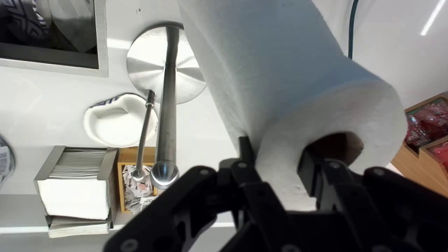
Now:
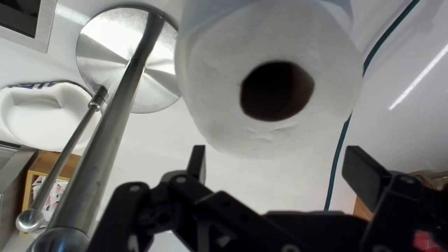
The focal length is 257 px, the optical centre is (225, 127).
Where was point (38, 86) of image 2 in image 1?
[109, 102]
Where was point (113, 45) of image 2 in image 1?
[150, 58]
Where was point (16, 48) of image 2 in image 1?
[89, 79]
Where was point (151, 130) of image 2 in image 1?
[192, 114]
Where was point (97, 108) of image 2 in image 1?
[152, 106]
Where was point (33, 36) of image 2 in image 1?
[97, 68]
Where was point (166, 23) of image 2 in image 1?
[180, 30]
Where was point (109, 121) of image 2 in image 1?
[165, 108]
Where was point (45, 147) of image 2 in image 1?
[123, 144]
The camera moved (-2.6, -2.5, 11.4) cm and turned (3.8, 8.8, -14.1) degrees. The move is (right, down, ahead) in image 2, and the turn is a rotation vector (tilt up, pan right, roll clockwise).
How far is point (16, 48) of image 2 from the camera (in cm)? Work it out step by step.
Same point in image 1: (89, 79)
Lens distortion: small
Without the rotation = (89, 79) rotated by (-3.8, -8.8, 14.1) degrees = (52, 53)
Disparity in x = 52 - 16 = 36 px
Pixels from centre = 52 - 225 = -173 px
Depth = (focal length * move right - pixels from centre * move ahead) / disparity = (257 * (-2.6) - (-173) * 11.4) / 36 = (-668.2 - (-1972.2)) / 36 = 1304 / 36 = 36.2 cm
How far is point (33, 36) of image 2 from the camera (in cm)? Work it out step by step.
Same point in image 1: (97, 68)
Lens distortion: small
Without the rotation = (97, 68) rotated by (-3.8, -8.8, 14.1) degrees = (65, 45)
Disparity in x = 65 - 33 = 32 px
Pixels from centre = 65 - 225 = -160 px
Depth = (focal length * move right - pixels from centre * move ahead) / disparity = (257 * (-2.6) - (-160) * 11.4) / 32 = (-668.2 - (-1824)) / 32 = 1155.8 / 32 = 36.1 cm
